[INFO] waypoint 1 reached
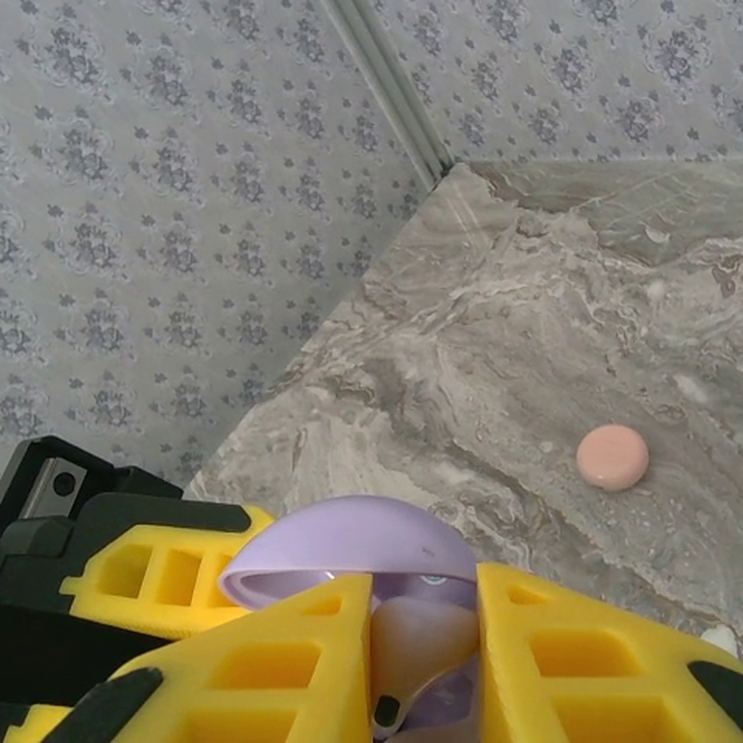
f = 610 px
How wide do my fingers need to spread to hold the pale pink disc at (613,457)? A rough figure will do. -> about 0.05 m
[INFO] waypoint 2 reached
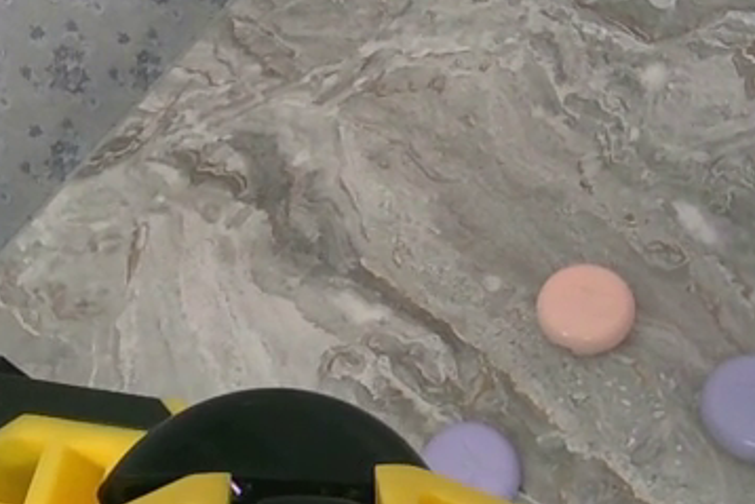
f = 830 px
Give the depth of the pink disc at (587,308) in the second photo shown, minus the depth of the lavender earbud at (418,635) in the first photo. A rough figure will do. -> 0.34 m
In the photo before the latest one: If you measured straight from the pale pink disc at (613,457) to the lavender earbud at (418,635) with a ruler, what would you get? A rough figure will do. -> about 0.36 m
